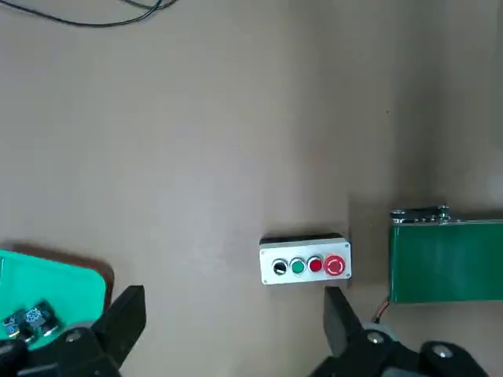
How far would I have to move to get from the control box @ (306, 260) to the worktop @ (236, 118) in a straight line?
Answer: ~307 mm
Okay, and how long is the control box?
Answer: It's 172 mm long.
